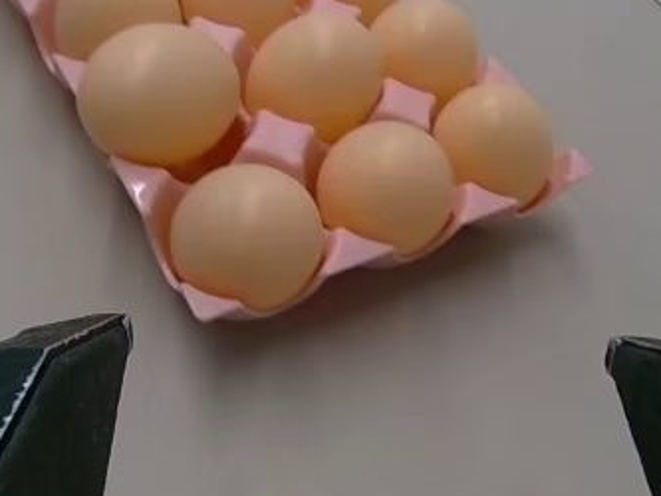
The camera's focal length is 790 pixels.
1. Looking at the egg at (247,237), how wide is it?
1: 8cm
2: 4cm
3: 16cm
2
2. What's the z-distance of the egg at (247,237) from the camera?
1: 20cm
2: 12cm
1
